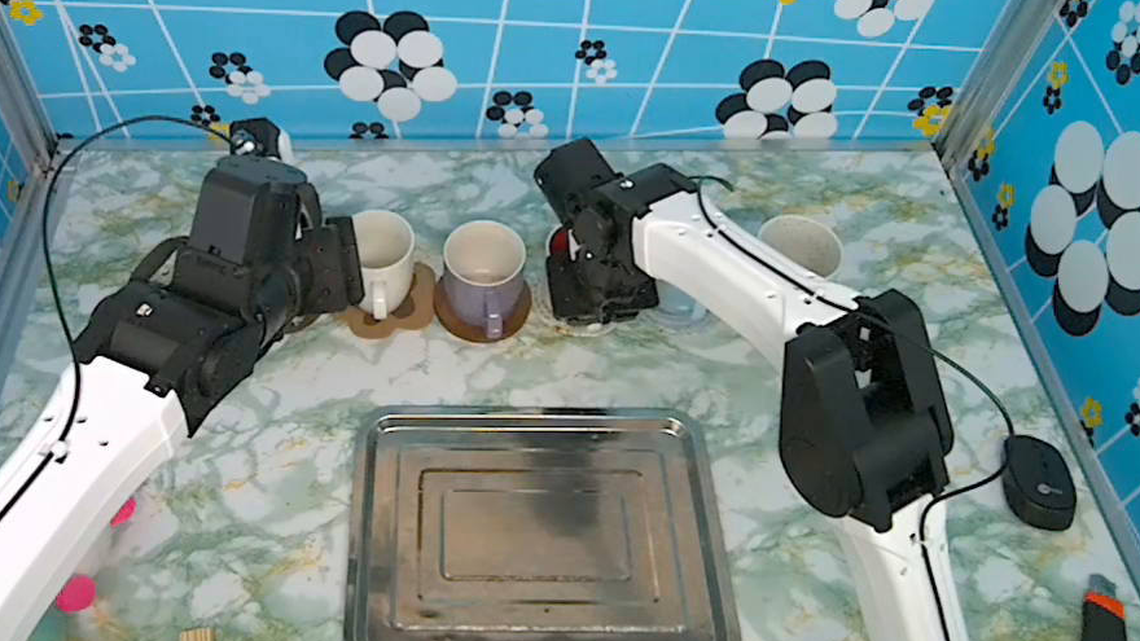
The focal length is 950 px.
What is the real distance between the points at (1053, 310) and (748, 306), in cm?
63.8
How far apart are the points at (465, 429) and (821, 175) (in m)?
0.572
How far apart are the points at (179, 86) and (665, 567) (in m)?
0.795
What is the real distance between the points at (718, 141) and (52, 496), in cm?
101.6
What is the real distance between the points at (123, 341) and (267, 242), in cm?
10.6
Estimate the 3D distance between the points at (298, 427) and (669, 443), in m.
0.376
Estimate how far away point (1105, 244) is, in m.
0.998
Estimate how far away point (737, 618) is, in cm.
85.2
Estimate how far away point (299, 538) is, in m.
0.908
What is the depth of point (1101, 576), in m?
0.877
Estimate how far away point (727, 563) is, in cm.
88.6
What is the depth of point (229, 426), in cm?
97.7
